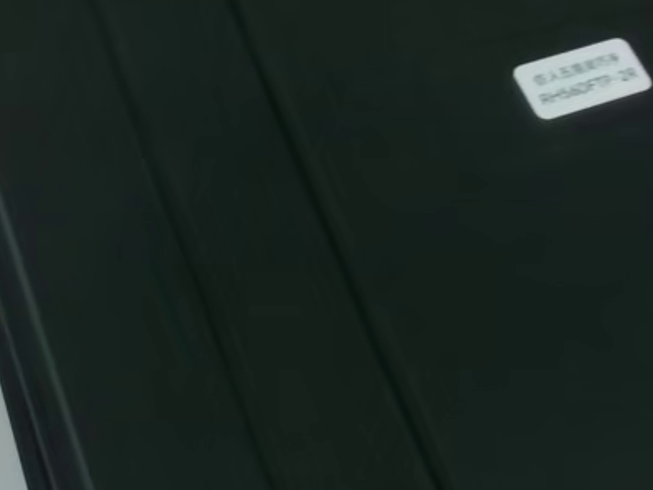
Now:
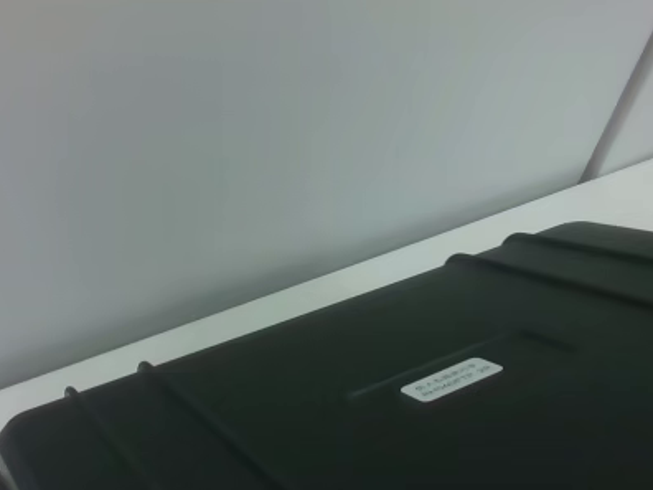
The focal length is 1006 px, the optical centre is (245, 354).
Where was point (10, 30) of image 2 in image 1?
out of view
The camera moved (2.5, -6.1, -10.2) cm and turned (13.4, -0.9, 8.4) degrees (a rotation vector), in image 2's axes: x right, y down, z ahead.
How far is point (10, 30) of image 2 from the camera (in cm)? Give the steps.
In image 1: out of view, so can't triangulate
Estimated depth ≈ 27.9 cm
